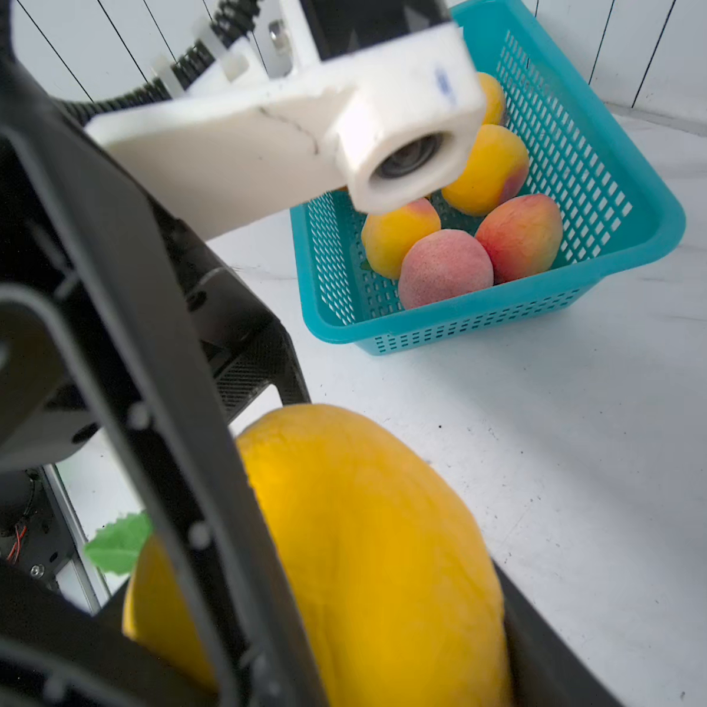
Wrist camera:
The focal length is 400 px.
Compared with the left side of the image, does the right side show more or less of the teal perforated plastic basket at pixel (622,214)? more
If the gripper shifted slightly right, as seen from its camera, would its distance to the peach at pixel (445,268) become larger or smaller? smaller
